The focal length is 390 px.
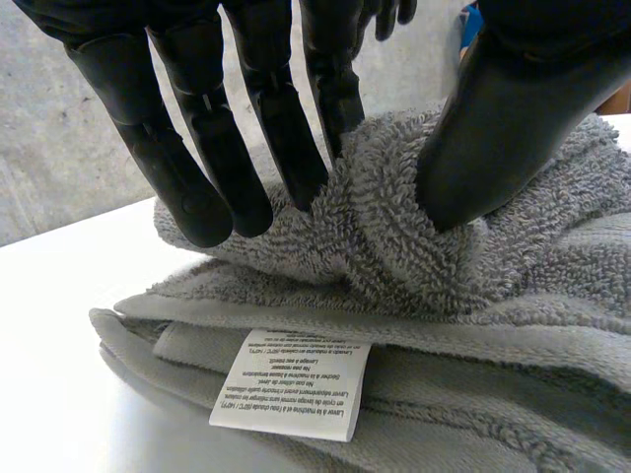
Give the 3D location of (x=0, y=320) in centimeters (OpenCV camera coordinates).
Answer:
(-24.3, 6.2, 29.5)

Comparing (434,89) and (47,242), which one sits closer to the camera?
(47,242)

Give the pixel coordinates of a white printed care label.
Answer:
[292,381]

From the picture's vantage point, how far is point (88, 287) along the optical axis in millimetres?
327

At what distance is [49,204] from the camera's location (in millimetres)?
556

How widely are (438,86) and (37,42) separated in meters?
0.988

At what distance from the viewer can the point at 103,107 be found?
58.7 cm

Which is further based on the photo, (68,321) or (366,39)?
(366,39)

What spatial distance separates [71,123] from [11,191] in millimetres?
125

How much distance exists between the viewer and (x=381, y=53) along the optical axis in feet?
3.172

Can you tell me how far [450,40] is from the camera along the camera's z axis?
3.732 feet

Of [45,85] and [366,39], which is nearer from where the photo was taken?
[45,85]

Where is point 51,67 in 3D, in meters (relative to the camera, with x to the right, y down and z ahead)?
(-0.370, -0.241, 0.536)

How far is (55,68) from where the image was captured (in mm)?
538

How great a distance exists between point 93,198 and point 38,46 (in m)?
0.214

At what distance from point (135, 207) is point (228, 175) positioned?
20.62 inches

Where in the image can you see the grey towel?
(552,297)

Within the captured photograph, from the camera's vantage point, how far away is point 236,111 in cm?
73.5

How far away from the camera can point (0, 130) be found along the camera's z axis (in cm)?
50.9
